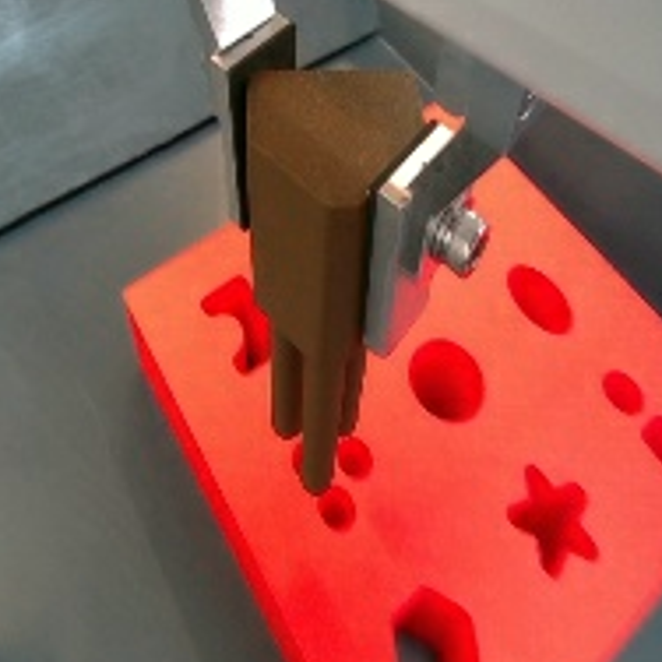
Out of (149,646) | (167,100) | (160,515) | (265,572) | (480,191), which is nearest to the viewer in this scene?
(265,572)

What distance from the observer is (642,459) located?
0.259 meters

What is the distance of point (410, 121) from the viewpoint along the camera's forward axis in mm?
122

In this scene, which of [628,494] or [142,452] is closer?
[628,494]

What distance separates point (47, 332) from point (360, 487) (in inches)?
7.94

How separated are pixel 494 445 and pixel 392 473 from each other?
5.0 cm

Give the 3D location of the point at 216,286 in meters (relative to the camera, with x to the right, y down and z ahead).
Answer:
(-0.059, -0.017, 0.279)

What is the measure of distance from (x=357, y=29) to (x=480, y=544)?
0.349 meters

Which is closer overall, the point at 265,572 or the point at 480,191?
the point at 265,572

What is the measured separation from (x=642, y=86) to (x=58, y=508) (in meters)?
0.280

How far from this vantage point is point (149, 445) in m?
0.288

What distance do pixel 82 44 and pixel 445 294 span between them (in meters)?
0.268

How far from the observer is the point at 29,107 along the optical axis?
1.134 feet

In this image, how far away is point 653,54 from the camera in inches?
2.60

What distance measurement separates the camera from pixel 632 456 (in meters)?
0.259

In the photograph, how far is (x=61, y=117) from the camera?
355mm

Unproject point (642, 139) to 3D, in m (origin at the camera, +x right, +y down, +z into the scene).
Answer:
(0.038, -0.018, 0.070)

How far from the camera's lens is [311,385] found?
14.5 centimetres

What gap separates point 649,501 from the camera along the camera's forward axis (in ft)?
0.817

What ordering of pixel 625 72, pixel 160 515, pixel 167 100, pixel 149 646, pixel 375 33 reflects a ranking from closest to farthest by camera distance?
1. pixel 625 72
2. pixel 149 646
3. pixel 160 515
4. pixel 167 100
5. pixel 375 33

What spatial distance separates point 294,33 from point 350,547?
15.2 cm

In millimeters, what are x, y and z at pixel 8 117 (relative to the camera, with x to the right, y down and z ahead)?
(-205, -102, 340)

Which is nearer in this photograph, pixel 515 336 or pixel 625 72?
pixel 625 72
